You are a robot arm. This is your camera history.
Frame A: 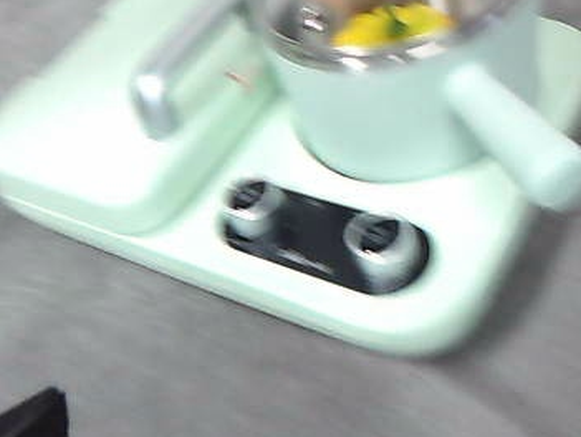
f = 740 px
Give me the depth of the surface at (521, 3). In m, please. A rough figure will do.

0.37

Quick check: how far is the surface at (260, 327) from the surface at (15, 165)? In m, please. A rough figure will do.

0.19

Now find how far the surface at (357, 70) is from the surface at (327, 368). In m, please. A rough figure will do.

0.17

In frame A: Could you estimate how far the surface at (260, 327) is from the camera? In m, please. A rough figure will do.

0.45

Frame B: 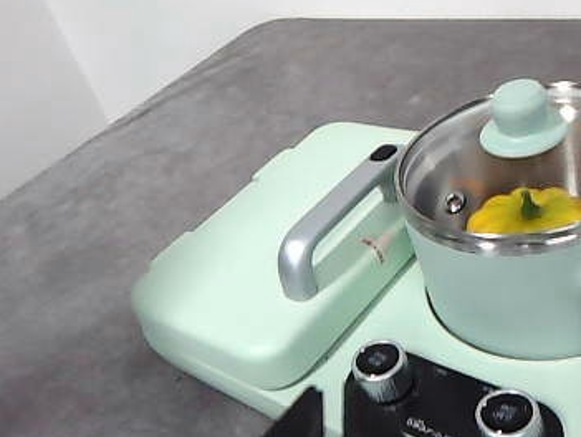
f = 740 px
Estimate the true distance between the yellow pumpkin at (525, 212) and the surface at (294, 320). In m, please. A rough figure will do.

0.16

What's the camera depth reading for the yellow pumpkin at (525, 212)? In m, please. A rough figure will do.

0.44

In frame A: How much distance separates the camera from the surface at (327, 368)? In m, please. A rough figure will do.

0.42

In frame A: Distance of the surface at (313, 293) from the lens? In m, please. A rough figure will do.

0.39

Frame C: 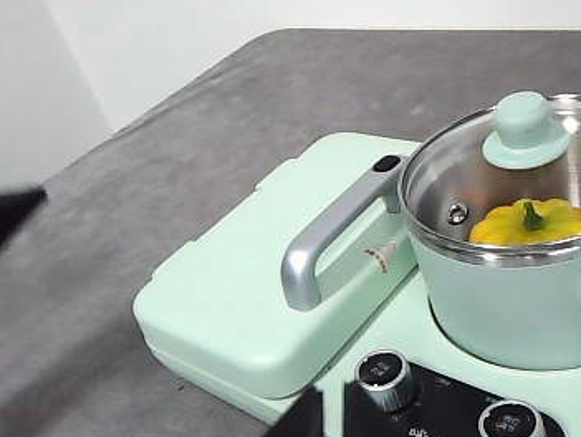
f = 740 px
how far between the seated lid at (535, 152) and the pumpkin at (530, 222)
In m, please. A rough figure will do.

0.05

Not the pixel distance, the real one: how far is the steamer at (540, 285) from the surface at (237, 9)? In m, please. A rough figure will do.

0.99

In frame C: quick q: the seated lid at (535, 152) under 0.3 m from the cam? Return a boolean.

False

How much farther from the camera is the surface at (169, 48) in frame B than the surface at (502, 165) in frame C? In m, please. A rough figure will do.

1.07

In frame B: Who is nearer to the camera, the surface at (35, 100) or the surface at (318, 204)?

surface at (318, 204)

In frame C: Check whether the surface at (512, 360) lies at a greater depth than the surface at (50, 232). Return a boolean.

False

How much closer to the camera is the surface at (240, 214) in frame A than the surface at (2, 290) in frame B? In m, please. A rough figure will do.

0.38

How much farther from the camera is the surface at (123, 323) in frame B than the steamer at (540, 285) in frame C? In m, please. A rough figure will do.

0.30

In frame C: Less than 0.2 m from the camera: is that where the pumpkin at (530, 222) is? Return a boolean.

False

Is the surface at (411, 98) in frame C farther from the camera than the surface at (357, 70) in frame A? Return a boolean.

True

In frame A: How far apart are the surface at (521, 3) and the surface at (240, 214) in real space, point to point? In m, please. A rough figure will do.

0.18

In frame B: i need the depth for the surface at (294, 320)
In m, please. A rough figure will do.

0.47

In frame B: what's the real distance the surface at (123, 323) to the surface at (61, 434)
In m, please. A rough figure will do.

0.12

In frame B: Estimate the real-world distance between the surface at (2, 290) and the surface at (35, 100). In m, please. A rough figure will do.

0.99

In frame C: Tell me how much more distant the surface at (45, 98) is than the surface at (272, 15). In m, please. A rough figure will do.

0.48

